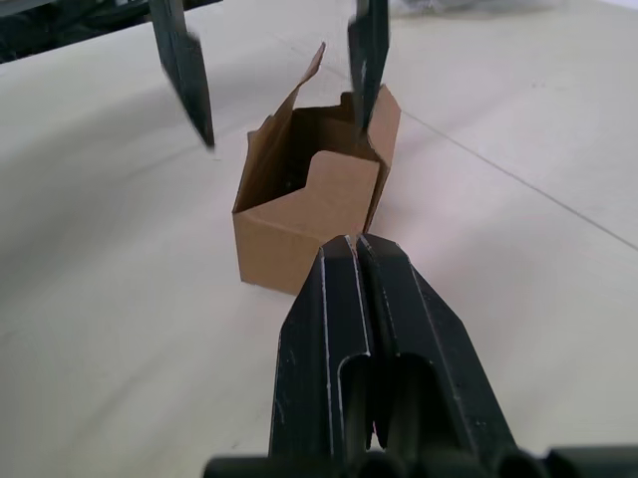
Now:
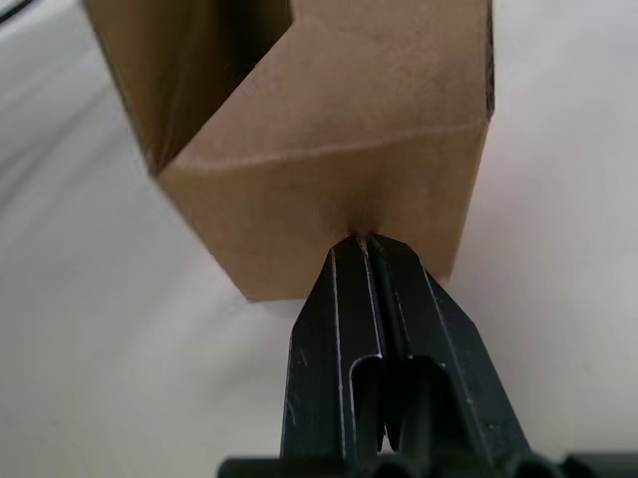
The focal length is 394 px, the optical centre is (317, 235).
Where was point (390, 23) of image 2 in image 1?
[359, 200]
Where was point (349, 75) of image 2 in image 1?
[338, 221]
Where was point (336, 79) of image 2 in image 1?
[333, 222]
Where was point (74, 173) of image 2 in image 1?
[161, 230]
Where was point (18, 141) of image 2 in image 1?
[122, 202]
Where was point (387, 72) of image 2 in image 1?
[354, 223]
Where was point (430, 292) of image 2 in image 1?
on the gripper
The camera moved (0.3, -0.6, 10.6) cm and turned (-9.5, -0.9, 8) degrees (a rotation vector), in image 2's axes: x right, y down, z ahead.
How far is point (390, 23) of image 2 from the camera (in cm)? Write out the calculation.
Same point in image 1: (359, 200)
Lens distortion: small
Without the rotation = (359, 200) rotated by (9.5, 0.9, -8) degrees = (357, 126)
Disparity in y = 126 − 23 = 103 px
Pixels from centre = 126 − 235 = -109 px
Depth = (focal length × move down − pixels from centre × move ahead) ÷ disparity = (394 × (-0.6) − (-109) × 10.6) ÷ 103 = (-236.4 − (-1155.4)) ÷ 103 = 919 ÷ 103 = 8.9 cm
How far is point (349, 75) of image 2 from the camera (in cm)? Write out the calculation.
Same point in image 1: (338, 221)
Lens distortion: small
Without the rotation = (338, 221) rotated by (9.5, 0.9, -8) degrees = (338, 151)
Disparity in y = 151 − 75 = 76 px
Pixels from centre = 151 − 235 = -84 px
Depth = (focal length × move down − pixels from centre × move ahead) ÷ disparity = (394 × (-0.6) − (-84) × 10.6) ÷ 76 = (-236.4 − (-890.4)) ÷ 76 = 654 ÷ 76 = 8.6 cm
